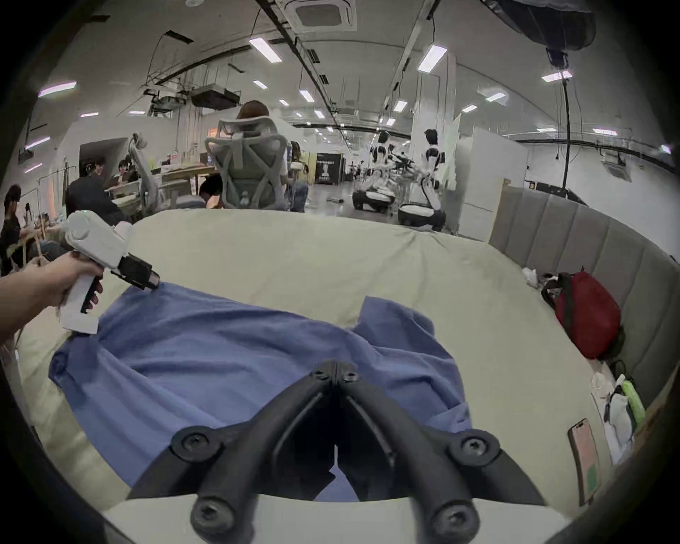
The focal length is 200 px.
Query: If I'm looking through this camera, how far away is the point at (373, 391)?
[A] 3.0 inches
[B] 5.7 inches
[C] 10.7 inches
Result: [A]
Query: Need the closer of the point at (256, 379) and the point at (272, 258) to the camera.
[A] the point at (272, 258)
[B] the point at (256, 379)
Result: [B]
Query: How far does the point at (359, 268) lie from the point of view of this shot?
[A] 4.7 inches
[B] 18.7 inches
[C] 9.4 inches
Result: [B]
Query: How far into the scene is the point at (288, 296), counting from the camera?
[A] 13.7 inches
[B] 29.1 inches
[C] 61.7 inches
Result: [A]
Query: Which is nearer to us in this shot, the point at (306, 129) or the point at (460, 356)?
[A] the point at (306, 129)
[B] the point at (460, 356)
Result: [B]
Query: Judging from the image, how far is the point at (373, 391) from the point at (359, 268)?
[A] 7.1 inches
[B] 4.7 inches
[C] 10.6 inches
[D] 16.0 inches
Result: [D]
